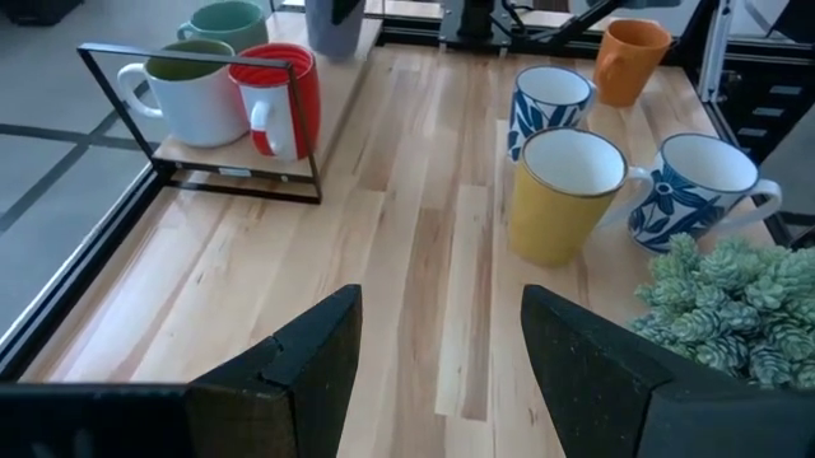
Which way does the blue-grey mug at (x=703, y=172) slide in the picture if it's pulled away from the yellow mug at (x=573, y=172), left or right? right
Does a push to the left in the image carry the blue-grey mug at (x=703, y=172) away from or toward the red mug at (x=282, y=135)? toward
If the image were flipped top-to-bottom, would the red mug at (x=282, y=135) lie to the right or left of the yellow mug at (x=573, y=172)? left
